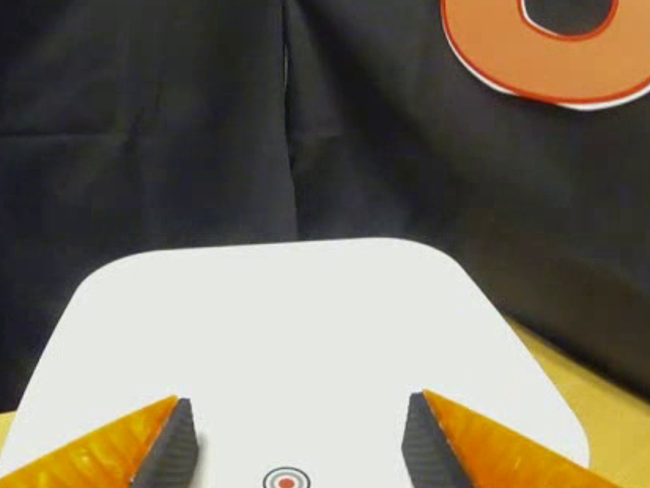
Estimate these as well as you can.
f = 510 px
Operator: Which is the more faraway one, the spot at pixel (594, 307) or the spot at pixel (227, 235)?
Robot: The spot at pixel (227, 235).
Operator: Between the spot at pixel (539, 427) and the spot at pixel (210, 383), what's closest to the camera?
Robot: The spot at pixel (539, 427).
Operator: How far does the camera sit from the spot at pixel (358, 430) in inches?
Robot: About 6.6 in.
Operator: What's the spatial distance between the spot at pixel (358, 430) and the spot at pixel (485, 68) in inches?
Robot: About 16.7 in.
